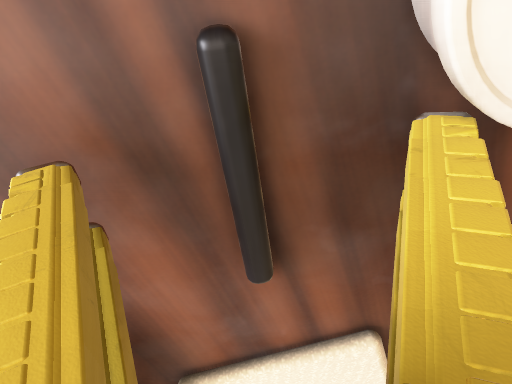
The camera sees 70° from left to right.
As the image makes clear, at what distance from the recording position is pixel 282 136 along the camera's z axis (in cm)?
15.5

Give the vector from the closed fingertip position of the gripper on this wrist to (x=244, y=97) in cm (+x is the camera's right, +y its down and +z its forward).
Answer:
(0.0, -3.1, -1.5)

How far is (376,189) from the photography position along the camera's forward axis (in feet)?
0.579

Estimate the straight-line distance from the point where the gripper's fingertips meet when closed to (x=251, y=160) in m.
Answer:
0.010

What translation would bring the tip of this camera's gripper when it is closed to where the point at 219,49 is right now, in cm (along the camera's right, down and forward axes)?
(-0.8, -4.3, -2.9)

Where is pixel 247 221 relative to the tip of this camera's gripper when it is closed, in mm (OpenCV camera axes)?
(0, 16, 18)

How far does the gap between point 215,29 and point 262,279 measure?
122 mm

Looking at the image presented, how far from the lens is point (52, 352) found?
7.0cm

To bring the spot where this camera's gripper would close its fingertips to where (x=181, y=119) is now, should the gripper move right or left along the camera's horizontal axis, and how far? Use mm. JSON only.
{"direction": "left", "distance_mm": 26}

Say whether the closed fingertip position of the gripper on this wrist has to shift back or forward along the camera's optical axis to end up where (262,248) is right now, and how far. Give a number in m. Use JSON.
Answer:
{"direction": "forward", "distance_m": 0.030}

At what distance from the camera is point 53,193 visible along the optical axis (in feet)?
0.381

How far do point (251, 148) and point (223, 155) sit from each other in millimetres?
11

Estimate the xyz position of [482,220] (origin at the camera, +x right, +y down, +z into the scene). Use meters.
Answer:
(0.051, 0.006, 0.082)

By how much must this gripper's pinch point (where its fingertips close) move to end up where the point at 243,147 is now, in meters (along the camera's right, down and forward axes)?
(-0.001, -0.014, -0.005)

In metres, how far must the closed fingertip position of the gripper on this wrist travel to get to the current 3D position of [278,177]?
0.026

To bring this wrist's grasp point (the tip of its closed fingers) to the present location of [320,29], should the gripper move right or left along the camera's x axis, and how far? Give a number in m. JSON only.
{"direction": "right", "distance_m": 0.027}

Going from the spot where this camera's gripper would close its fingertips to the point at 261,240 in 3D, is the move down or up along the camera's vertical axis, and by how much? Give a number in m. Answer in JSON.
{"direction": "down", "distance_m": 0.026}

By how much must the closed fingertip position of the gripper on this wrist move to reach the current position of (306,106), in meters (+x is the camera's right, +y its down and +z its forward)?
(0.024, -0.031, 0.001)

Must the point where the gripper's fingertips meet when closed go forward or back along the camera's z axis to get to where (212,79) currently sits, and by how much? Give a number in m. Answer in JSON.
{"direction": "back", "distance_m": 0.022}
